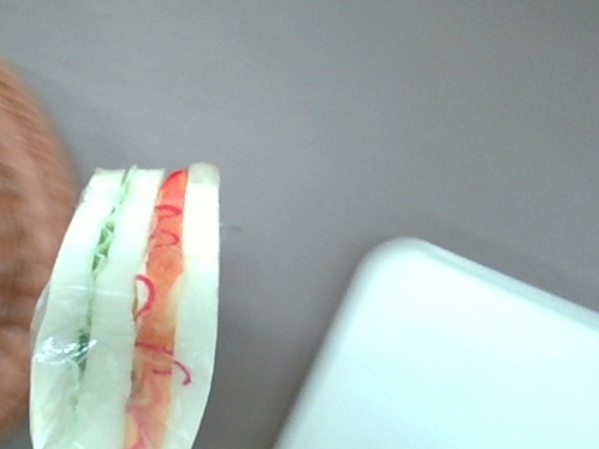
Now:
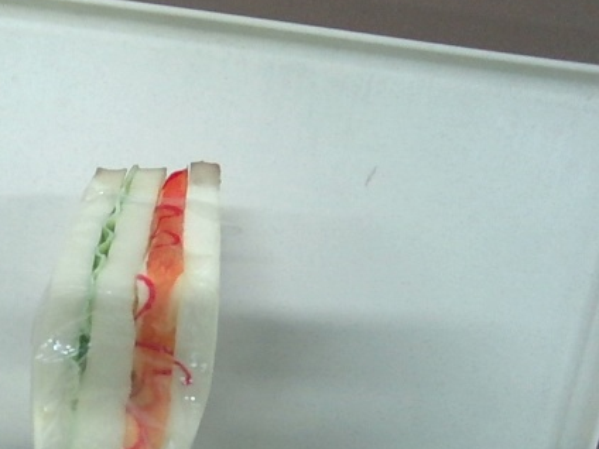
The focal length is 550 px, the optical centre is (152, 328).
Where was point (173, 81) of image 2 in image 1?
[548, 337]
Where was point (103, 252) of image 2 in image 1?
moved
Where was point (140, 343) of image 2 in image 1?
moved
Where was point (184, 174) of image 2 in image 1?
moved
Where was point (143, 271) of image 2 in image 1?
moved
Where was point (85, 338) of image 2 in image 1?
moved
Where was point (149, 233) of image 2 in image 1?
moved
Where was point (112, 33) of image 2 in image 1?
[522, 298]
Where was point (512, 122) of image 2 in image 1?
out of view
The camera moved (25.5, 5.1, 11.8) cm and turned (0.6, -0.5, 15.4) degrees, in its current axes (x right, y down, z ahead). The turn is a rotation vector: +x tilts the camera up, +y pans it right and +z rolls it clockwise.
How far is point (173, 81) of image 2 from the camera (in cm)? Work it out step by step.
Same point in image 1: (548, 337)
Lens distortion: small
With the camera's turn undone = (548, 337) rotated by (-0.6, 0.5, -15.4) degrees = (544, 236)
Shift in x = 544 - 173 = 371 px
Pixels from centre = 544 - 152 = 392 px
Depth = (focal length * move right - pixels from centre * move ahead) / shift = (550 * 25.5 - 392 * 11.8) / 371 = (14025 - 4625.6) / 371 = 9399.4 / 371 = 25.3 cm
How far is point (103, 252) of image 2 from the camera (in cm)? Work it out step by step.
Same point in image 1: it moved, so can't triangulate
Depth ~ 14.1 cm
